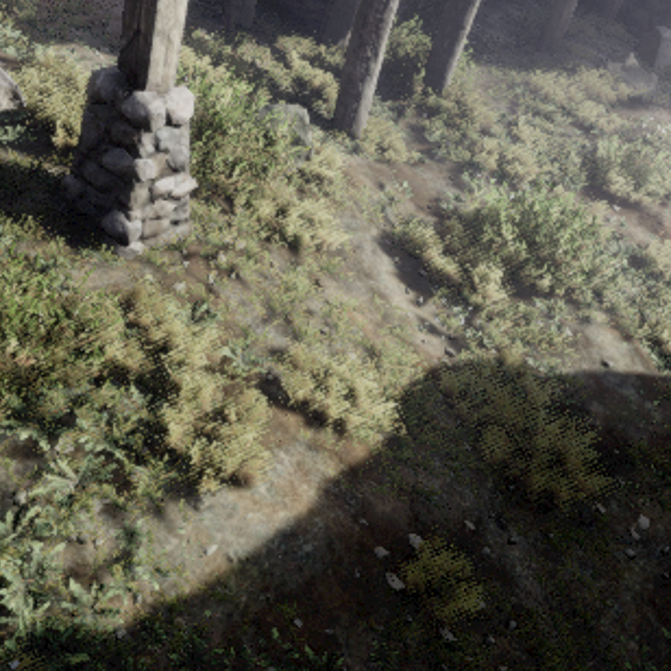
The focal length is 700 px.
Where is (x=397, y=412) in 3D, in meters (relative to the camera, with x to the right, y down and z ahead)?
(0.50, 0.61, 5.50)

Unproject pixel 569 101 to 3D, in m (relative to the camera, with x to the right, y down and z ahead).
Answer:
(4.15, -4.14, 12.17)

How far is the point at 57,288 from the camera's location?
476 cm

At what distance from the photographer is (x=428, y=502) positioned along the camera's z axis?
4.96 m

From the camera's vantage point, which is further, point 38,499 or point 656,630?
point 656,630

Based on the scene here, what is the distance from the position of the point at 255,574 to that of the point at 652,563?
345 cm

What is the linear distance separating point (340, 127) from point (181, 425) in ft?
19.5

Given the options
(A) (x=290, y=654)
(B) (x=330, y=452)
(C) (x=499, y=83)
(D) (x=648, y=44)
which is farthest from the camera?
(D) (x=648, y=44)

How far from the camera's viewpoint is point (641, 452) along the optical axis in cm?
627

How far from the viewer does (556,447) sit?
582 cm

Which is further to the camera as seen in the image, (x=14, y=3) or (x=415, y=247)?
(x=14, y=3)

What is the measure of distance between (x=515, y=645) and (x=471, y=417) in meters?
1.96

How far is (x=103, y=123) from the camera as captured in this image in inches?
196

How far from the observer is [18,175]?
18.4 ft

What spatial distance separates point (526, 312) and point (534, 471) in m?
2.37

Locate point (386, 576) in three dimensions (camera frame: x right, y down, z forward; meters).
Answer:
(0.32, 1.45, 4.22)

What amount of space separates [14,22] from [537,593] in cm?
743

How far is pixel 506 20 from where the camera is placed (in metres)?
15.0

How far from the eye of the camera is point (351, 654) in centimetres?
374

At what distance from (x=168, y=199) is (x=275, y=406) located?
6.11ft

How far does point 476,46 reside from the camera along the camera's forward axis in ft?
43.2

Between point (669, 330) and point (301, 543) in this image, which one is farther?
point (669, 330)

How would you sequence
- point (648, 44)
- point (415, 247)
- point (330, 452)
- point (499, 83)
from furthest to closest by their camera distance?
point (648, 44) → point (499, 83) → point (415, 247) → point (330, 452)
